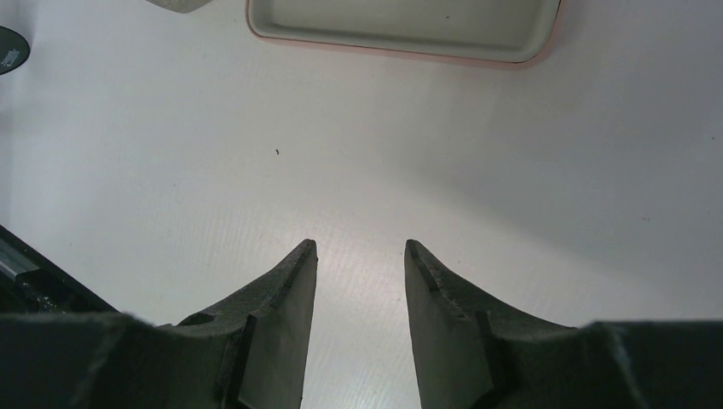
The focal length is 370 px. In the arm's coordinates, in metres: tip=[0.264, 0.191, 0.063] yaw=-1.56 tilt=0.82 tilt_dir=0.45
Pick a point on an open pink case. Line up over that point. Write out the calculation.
Open pink case: at (400, 25)
Spot straight below the gripper: (404, 220)
Error right in the picture: about -0.003 m
Error up in the picture: about 0.101 m
Picture right, in the arm's axes = (cos(yaw), sin(yaw)) = (cos(-1.56), sin(-1.56)) = (0.011, -1.000)
Picture up, in the arm's axes = (-sin(yaw), cos(yaw)) = (1.000, 0.011)
Move = error right * picture right + error up * picture up = -0.003 * (0.011, -1.000) + 0.101 * (1.000, 0.011) = (0.101, 0.004) m
Target = tip + move = (0.264, 0.191) + (0.101, 0.004) = (0.365, 0.195) m
Distance to move = sqrt(0.101^2 + 0.004^2) = 0.101 m
Lined up already (within 0.02 m)? 0.101 >= 0.02, so no
